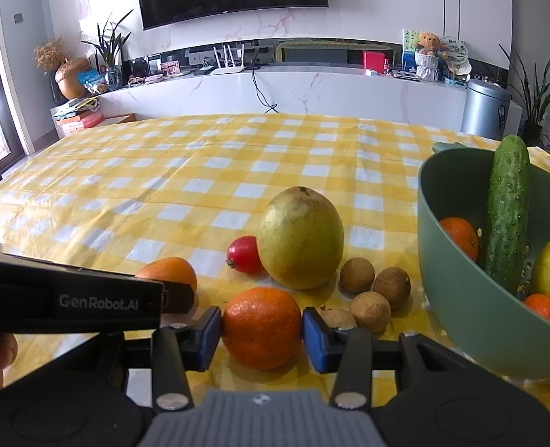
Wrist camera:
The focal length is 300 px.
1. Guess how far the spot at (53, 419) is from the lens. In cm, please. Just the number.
3.8
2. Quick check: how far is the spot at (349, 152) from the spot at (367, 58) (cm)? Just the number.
150.7
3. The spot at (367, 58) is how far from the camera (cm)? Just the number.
153.5
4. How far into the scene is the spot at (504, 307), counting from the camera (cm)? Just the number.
9.9
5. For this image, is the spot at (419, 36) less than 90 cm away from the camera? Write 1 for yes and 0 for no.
0
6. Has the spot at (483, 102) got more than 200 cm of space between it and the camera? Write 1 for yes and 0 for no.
0
